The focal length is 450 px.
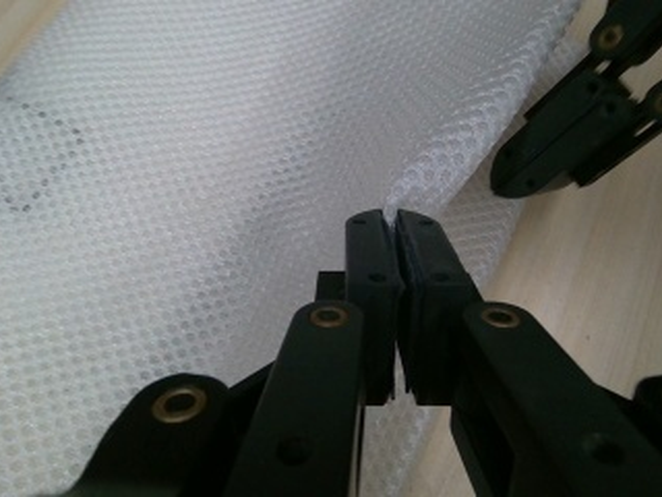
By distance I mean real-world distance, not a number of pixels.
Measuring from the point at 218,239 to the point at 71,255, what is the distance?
0.162 ft

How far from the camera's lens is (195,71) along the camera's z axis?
0.184 meters

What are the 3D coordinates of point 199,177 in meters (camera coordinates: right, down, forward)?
(-0.048, -0.026, 0.169)

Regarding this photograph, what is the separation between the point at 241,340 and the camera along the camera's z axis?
0.472ft

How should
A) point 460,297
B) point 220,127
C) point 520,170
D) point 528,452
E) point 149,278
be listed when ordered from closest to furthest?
point 528,452
point 460,297
point 520,170
point 149,278
point 220,127

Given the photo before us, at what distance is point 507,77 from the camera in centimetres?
12.0

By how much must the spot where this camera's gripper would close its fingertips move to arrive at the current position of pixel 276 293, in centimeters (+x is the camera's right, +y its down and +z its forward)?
(-3.5, 1.3, 4.1)

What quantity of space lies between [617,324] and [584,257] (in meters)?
0.026

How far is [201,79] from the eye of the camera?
18.3 centimetres

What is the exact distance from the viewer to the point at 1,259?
0.517ft

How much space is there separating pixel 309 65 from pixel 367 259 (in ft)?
0.408

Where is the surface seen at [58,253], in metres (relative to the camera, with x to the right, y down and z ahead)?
(-0.093, 0.002, 0.158)

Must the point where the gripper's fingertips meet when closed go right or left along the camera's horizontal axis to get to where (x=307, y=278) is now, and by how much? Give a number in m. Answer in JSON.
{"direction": "left", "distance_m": 0.025}

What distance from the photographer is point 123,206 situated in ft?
0.539

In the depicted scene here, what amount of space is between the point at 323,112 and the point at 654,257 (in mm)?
138

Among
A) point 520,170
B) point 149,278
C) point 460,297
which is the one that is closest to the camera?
point 460,297

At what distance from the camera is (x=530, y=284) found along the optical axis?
157 mm

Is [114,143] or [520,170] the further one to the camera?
[114,143]

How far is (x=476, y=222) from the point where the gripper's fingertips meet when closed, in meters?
0.056

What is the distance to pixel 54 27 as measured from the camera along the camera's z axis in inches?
7.48

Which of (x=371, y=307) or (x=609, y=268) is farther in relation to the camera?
(x=609, y=268)

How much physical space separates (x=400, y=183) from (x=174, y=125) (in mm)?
105

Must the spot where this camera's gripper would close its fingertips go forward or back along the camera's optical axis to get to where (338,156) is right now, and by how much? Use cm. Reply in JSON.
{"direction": "forward", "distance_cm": 6.0}

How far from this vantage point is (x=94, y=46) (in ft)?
0.610

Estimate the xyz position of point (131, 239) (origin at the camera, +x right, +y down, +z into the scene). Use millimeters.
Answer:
(-69, -3, 160)

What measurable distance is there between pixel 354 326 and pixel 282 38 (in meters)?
0.157

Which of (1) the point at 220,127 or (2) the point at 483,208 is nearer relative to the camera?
(2) the point at 483,208
